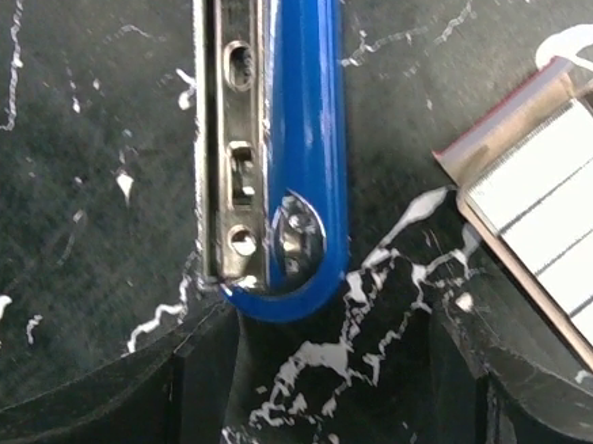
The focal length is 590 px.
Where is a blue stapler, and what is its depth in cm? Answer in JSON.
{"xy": [269, 80], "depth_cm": 12.8}
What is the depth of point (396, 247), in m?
0.15
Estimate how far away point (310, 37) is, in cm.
13.2
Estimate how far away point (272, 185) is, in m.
0.13
